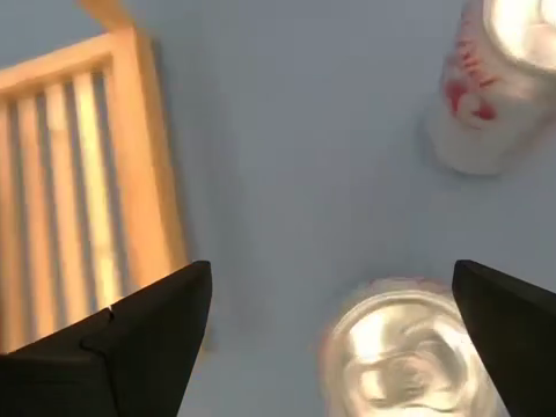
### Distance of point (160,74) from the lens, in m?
0.314m

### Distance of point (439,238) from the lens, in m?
0.237m

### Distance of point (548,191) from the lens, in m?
0.229m

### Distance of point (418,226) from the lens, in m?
0.241m

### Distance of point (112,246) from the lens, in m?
0.278m

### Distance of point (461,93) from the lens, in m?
0.168m

